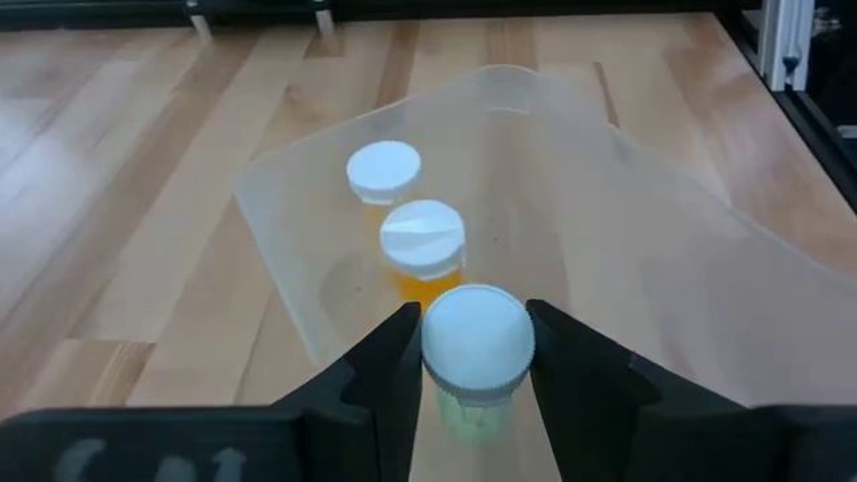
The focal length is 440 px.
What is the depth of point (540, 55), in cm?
31.3
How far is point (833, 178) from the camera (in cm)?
22.1
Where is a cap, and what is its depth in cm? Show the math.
Pixel: (382, 168)
Opposite edges: (347, 172), (419, 172)
Span in the image = 419 − 347 = 72 px
Real span ≈ 2.5 cm
Depth = focal length × real span ÷ span in the image = 440 × 2.5 ÷ 72 = 15.3 cm
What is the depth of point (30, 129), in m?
0.295
